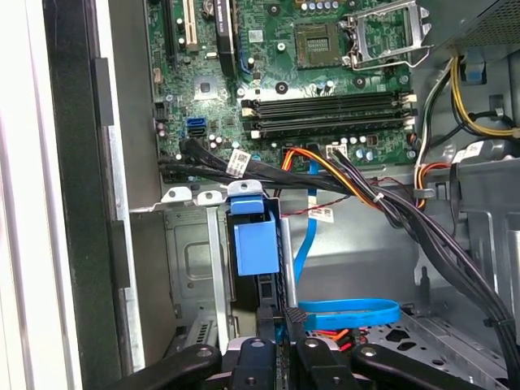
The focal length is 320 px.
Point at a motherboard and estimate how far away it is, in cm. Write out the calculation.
Pixel: (325, 66)
Edges: (153, 83), (409, 83)
Span in pixels = 409 - 153 = 256 px
Real span ~ 24.4 cm
Depth = focal length * real span / span in pixels = 320 * 24.4 / 256 = 30.5 cm
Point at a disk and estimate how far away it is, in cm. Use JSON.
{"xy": [248, 244], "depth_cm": 16.3}
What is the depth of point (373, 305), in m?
0.182
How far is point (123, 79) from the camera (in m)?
0.179
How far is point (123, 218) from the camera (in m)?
0.151
